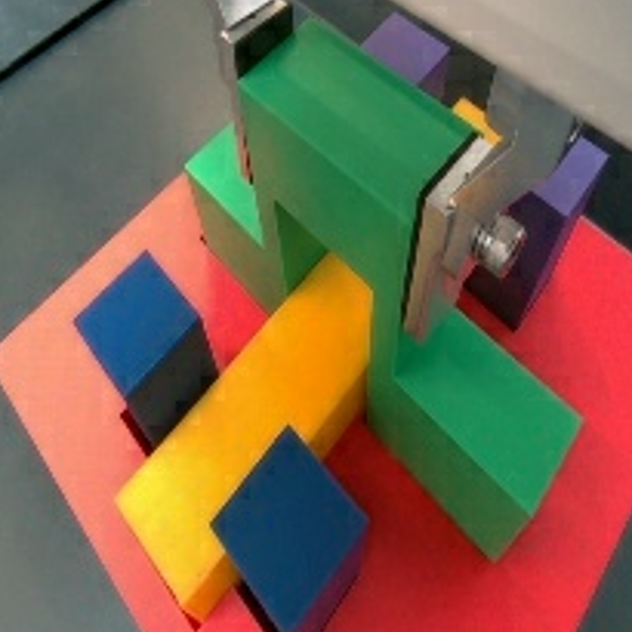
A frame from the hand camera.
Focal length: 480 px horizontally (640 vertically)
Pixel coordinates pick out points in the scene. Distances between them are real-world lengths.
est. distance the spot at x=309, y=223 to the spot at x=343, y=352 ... 4.5 centimeters
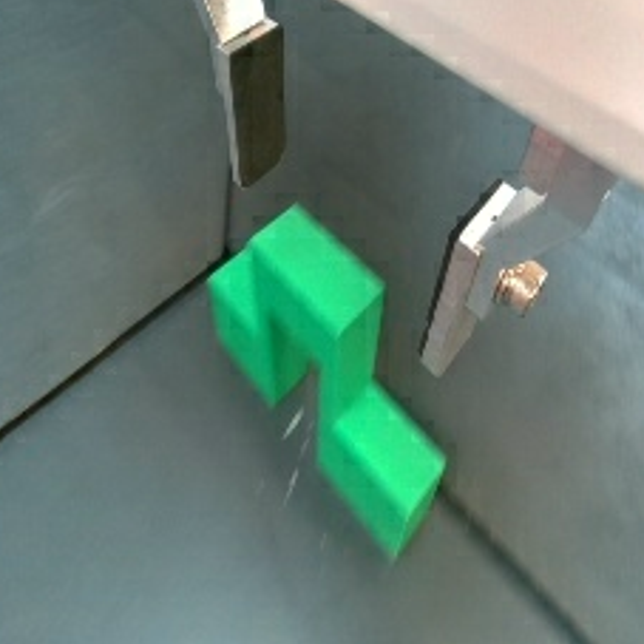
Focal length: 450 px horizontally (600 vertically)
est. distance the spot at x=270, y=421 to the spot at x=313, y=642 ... 10.0 centimeters
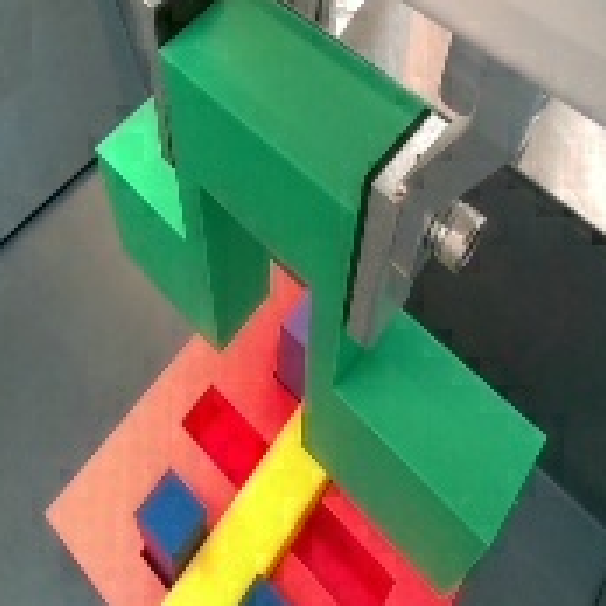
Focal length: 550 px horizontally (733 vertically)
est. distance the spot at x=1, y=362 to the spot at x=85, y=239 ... 11.9 centimeters
